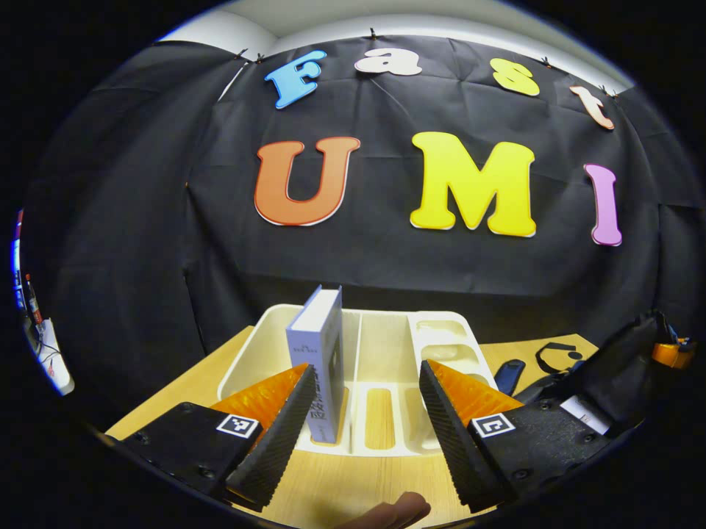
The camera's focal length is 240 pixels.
Q: Say which is more distant from the camera: the surface at column 458, row 253 or the surface at column 248, row 310.
A: the surface at column 248, row 310
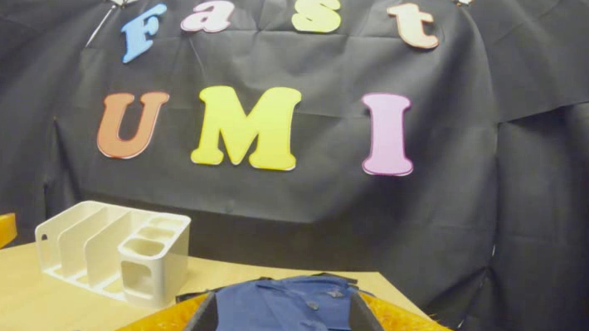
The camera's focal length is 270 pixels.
Q: Say which is more distant from the camera: the surface at column 192, row 17 or the surface at column 233, row 188.
A: the surface at column 192, row 17
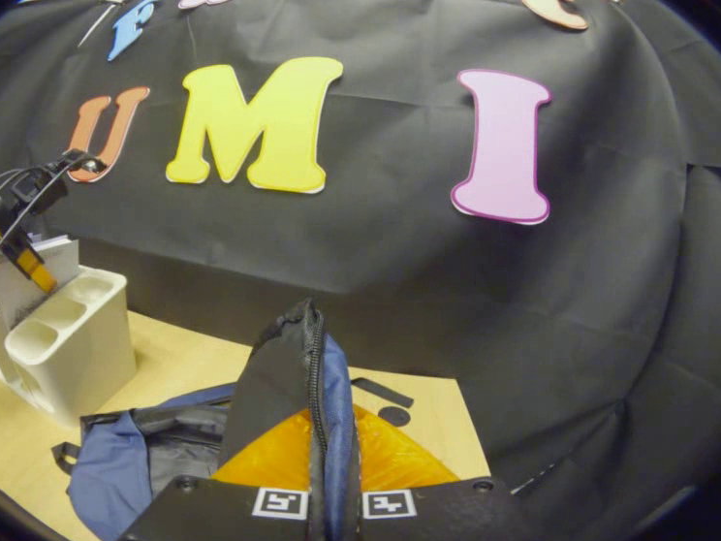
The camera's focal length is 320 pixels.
Q: Say which is more distant from the camera: the surface at column 363, row 333 or the surface at column 334, row 139.
A: the surface at column 363, row 333
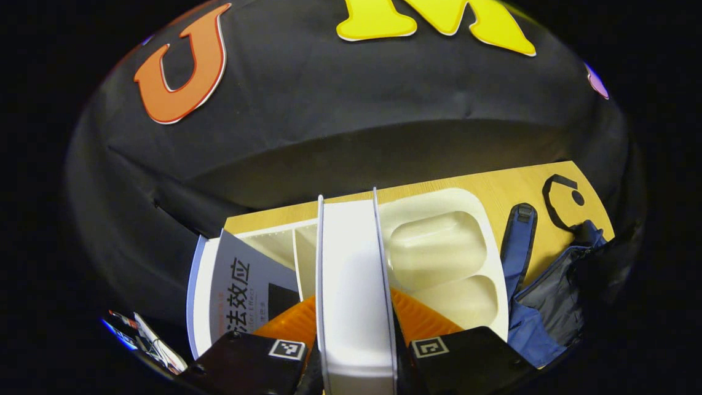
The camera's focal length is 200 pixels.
Q: Say which is more distant from the camera: the surface at column 519, row 166 or the surface at column 251, row 91.
A: the surface at column 519, row 166
